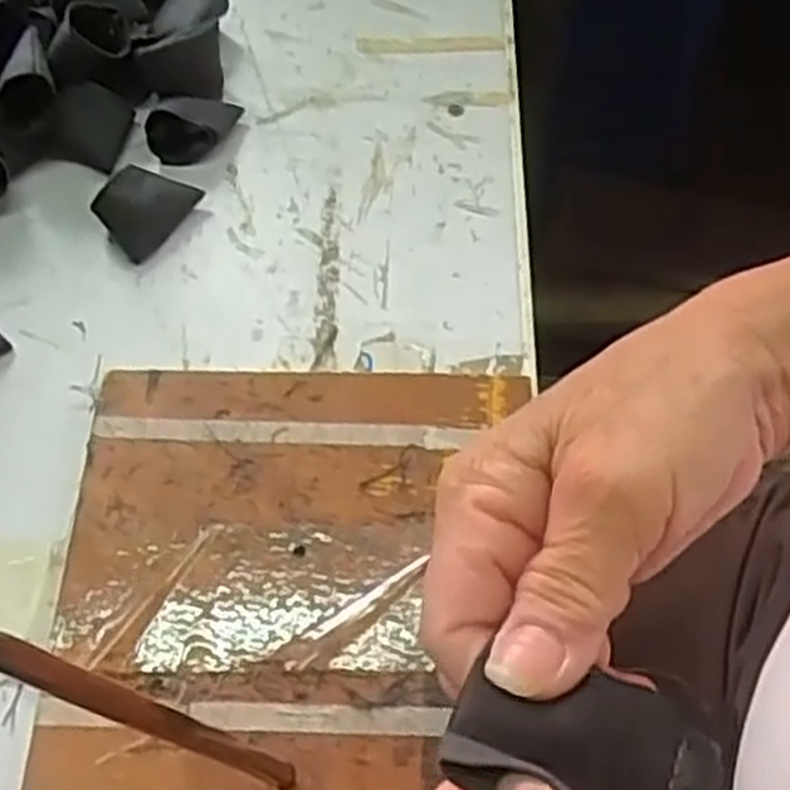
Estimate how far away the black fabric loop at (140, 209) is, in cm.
44.3
